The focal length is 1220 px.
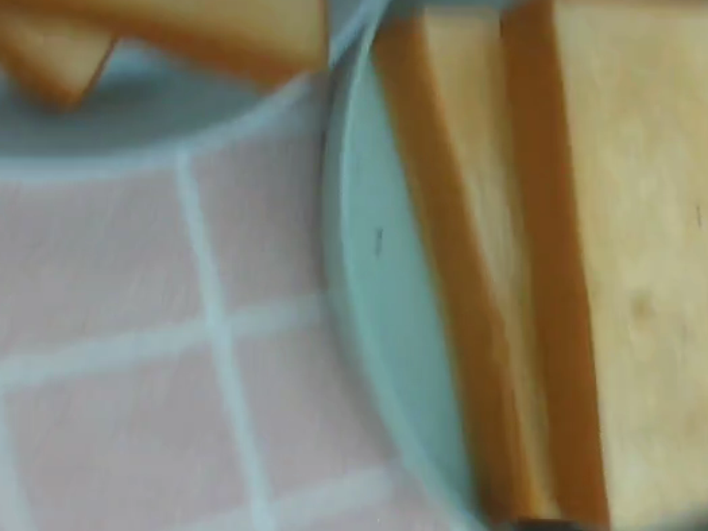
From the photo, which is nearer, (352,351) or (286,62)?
(286,62)

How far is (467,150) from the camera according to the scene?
24.7 centimetres

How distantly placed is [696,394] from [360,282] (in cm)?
7.2

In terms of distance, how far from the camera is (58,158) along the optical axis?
0.196 metres

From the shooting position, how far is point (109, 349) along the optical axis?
0.715ft

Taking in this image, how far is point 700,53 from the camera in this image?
10.01 inches

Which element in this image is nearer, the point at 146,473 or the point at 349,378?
the point at 146,473

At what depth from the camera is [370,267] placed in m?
0.251

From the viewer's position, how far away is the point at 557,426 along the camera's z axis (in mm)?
248

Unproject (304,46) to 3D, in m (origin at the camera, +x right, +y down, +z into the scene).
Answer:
(-0.008, -0.036, 0.204)

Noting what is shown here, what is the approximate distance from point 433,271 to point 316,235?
2.8 cm

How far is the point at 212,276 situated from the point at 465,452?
0.070 m

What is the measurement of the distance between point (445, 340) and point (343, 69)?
0.201 feet

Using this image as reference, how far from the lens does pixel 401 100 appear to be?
0.831 feet

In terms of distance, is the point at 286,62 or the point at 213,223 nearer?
the point at 286,62

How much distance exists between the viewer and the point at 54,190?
0.215 m

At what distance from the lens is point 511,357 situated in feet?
0.815

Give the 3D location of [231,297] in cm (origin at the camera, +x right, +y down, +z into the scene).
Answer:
(-2.4, 0.6, 23.4)

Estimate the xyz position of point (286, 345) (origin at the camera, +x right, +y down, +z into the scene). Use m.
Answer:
(-0.013, 0.016, 0.240)

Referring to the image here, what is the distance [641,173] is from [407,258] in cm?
5.0

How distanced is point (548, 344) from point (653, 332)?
0.82 inches
